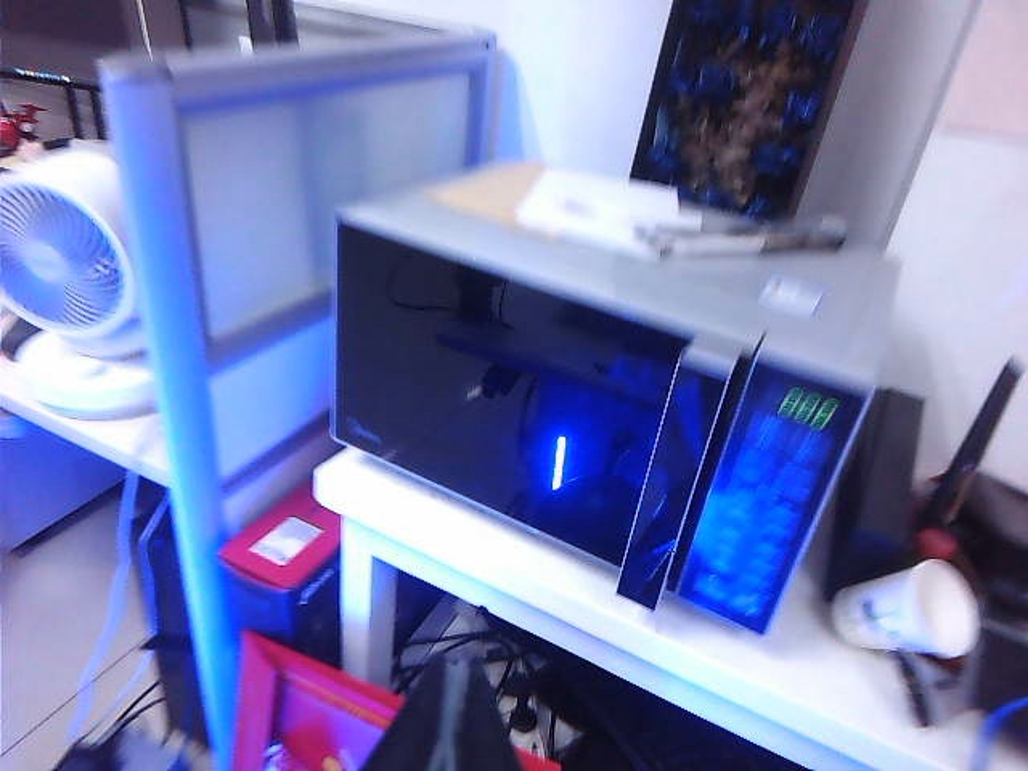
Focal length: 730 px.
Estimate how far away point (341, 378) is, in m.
0.717
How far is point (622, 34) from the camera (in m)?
1.028
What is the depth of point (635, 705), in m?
0.941
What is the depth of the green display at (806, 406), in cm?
46.8
